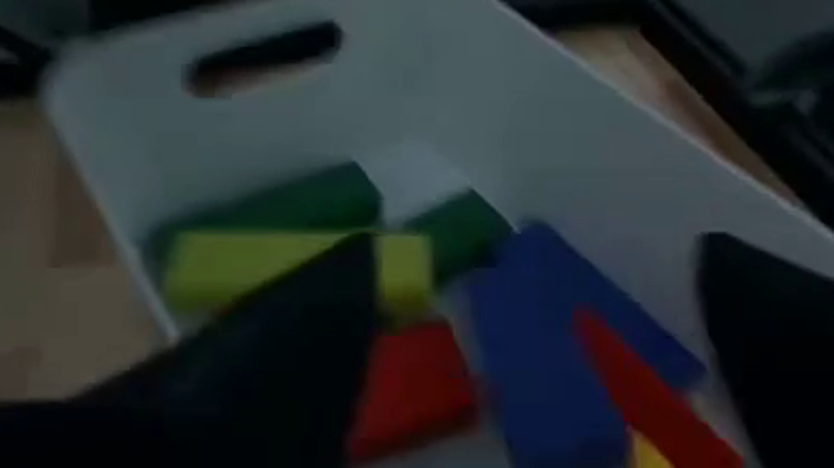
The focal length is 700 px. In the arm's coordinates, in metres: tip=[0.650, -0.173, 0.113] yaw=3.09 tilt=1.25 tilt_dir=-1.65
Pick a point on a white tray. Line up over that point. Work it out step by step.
White tray: pixel (428, 56)
Where the gripper would land: below the picture
Error right in the picture ~ -0.023 m
Error up in the picture ~ 0.142 m
Picture right, in the arm's axes = (cos(yaw), sin(yaw)) = (cos(3.09), sin(3.09)) = (-0.999, 0.052)
Picture up, in the arm's axes = (-sin(yaw), cos(yaw)) = (-0.052, -0.999)
Move = error right * picture right + error up * picture up = -0.023 * (-0.999, 0.052) + 0.142 * (-0.052, -0.999) = (0.016, -0.143) m
Target = tip + move = (0.650, -0.173) + (0.016, -0.143) = (0.666, -0.316) m
Distance to move = sqrt(0.016**2 + (-0.143)**2) = 0.144 m
Already lined up (within 0.02 m)? 0.144 >= 0.02, so no
